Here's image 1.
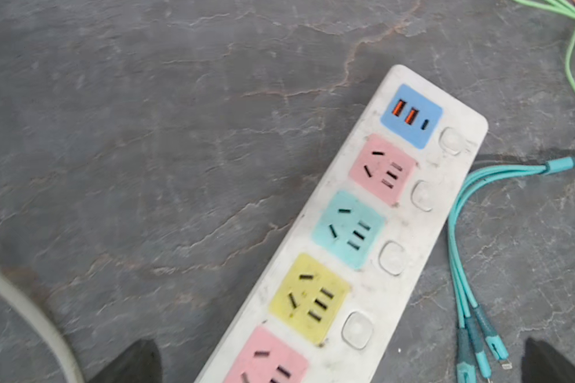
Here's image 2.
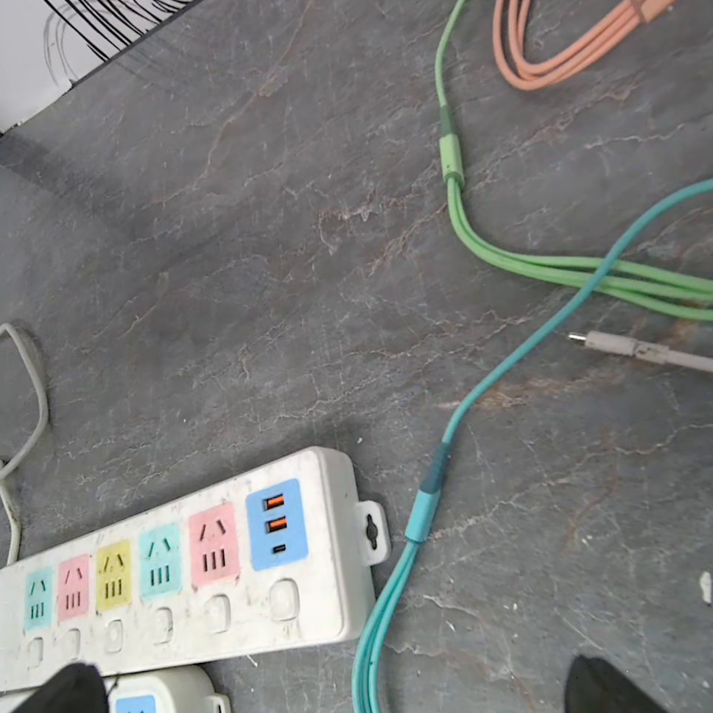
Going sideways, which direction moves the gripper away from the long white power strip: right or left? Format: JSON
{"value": "right"}

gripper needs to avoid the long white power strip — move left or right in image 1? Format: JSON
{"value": "left"}

